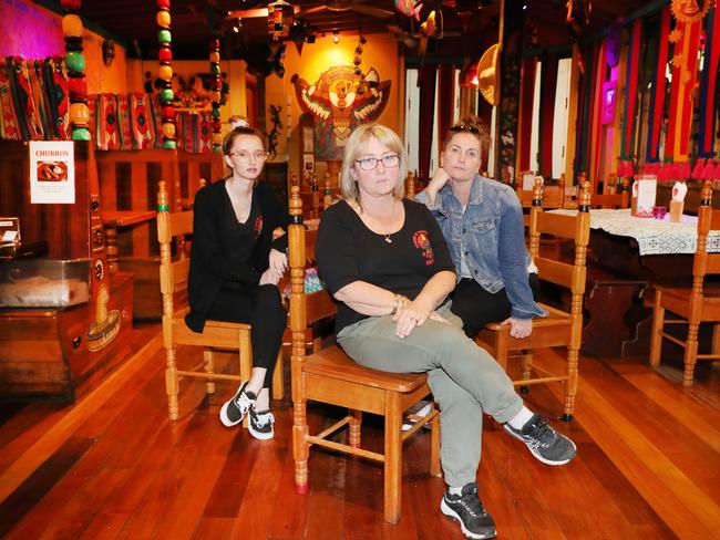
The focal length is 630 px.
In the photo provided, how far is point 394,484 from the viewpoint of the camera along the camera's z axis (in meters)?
2.00

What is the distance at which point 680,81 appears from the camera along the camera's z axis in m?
6.41

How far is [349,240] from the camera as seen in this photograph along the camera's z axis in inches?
81.1

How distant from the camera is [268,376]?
8.82 feet

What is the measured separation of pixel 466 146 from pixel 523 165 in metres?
8.69

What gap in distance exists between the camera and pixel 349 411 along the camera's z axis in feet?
8.42

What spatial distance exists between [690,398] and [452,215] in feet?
5.22

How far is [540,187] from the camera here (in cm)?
302

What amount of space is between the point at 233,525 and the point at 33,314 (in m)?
1.55

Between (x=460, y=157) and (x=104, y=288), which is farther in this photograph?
(x=104, y=288)

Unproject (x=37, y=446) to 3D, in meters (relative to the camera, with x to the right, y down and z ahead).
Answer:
(-1.31, 0.72, 2.56)

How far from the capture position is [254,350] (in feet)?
8.83

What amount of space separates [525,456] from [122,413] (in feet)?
5.97

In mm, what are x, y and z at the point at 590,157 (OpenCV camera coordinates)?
(3299, -1606, 8984)

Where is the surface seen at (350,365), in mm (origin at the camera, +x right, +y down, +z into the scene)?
(-31, 314, 2061)

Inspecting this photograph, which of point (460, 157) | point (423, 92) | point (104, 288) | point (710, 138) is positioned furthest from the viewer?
point (423, 92)

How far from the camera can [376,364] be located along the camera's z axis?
6.61 ft

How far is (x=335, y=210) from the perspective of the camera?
2104mm

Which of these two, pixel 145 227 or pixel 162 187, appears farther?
pixel 145 227

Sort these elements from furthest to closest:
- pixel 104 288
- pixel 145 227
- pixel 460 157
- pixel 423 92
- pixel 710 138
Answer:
1. pixel 423 92
2. pixel 710 138
3. pixel 145 227
4. pixel 104 288
5. pixel 460 157

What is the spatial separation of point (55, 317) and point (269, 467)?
4.27 feet

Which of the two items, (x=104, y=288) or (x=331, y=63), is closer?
(x=104, y=288)

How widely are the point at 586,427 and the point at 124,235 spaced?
11.7 ft
